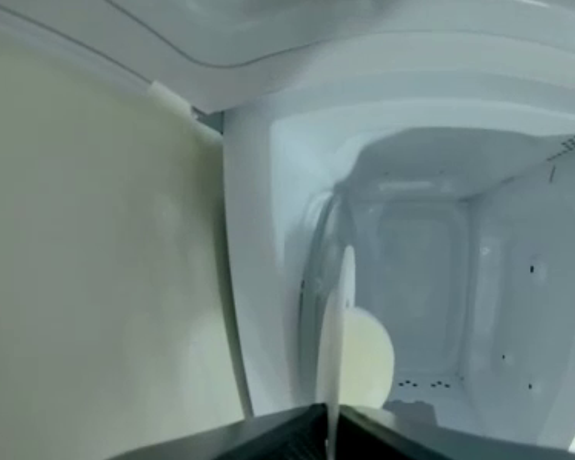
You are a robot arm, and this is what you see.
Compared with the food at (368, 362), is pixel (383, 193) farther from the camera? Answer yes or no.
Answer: yes
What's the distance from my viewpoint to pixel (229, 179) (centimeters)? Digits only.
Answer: 11.9
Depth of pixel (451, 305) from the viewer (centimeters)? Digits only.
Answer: 26.3
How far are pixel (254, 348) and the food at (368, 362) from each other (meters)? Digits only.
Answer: 0.068
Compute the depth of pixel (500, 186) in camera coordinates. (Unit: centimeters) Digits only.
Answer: 19.3
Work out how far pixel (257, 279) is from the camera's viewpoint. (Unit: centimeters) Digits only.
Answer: 11.3
